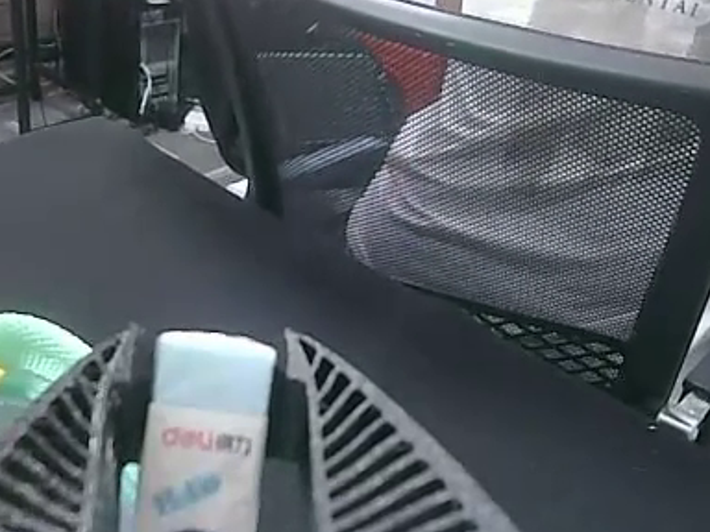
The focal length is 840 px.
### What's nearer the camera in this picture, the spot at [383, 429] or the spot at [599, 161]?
spot at [383, 429]

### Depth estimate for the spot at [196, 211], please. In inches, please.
23.3

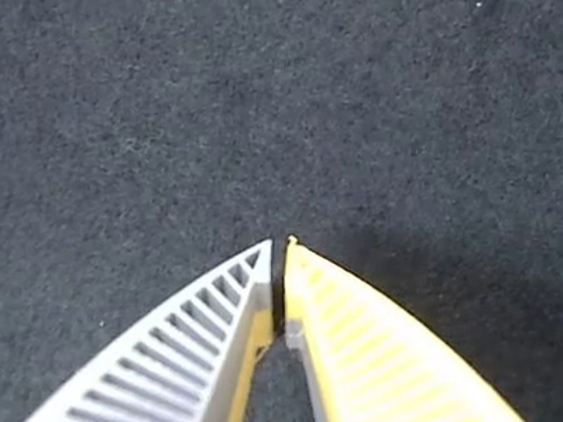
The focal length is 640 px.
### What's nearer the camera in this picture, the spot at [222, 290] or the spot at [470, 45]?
spot at [222, 290]

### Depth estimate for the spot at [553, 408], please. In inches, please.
5.2

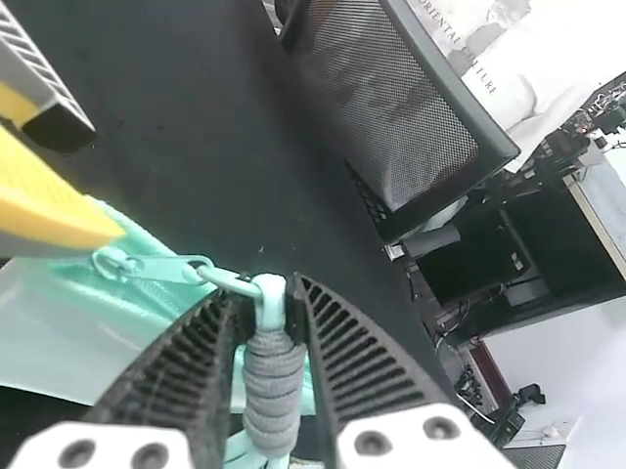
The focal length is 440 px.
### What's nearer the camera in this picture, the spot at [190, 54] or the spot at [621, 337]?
spot at [190, 54]

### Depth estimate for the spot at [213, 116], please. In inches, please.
18.9

